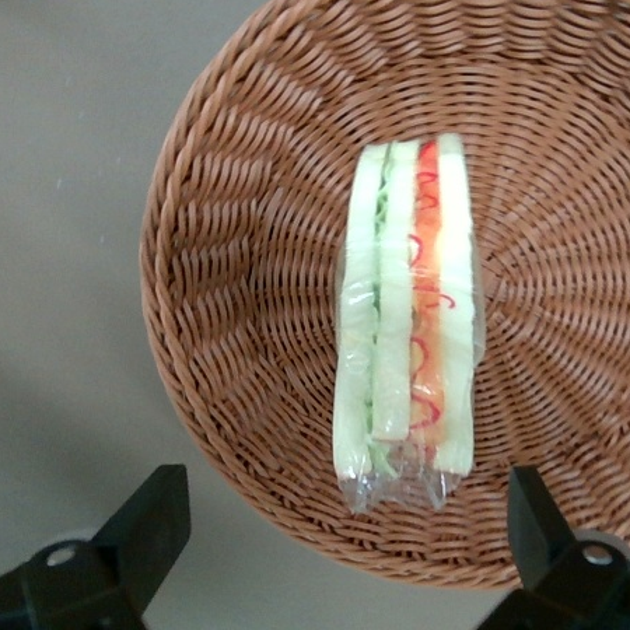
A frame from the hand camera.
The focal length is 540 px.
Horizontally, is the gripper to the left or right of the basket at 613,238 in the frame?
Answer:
Left.
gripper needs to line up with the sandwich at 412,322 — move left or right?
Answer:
Right.
